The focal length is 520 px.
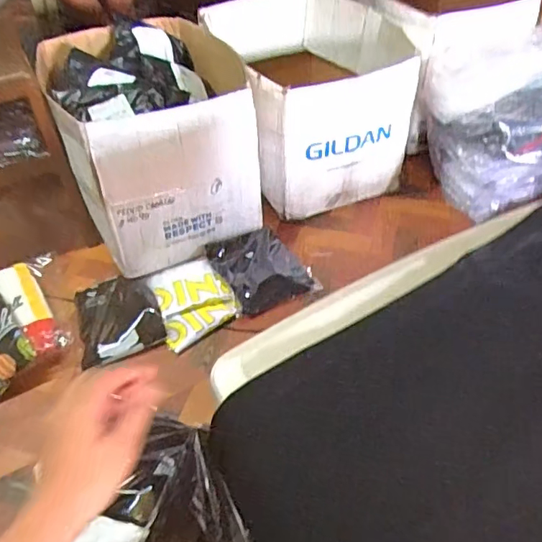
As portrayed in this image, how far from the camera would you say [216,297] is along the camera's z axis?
1354 mm

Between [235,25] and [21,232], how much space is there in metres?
0.985

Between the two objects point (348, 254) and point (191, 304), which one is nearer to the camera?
point (191, 304)

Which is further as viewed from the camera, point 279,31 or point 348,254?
point 279,31

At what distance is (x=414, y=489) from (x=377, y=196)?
1.303 m

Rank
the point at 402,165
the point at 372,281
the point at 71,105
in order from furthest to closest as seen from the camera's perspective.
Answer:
1. the point at 402,165
2. the point at 71,105
3. the point at 372,281

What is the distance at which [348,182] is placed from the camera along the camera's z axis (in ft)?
5.136

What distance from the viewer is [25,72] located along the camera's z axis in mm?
1201

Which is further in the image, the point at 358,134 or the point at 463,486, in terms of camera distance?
the point at 358,134

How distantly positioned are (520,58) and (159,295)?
1.186m

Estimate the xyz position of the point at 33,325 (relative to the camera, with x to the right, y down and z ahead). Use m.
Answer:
(-0.573, 0.133, 1.252)

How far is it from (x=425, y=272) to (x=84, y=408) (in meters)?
0.353

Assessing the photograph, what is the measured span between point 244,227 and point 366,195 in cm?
43.7

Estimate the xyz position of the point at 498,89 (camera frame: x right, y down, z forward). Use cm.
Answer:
(64.1, -51.1, 146.2)

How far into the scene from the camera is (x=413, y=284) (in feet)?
1.750

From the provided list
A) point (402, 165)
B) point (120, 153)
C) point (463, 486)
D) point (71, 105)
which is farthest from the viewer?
point (402, 165)

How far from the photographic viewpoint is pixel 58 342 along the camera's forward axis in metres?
1.205

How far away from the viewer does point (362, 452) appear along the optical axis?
1.587 ft

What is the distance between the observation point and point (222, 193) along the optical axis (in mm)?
1369

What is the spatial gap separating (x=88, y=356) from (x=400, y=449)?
38.64 inches

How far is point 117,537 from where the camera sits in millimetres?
947

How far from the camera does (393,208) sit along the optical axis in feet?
5.427

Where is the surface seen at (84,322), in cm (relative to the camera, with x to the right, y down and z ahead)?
(-47.3, 13.0, 131.6)
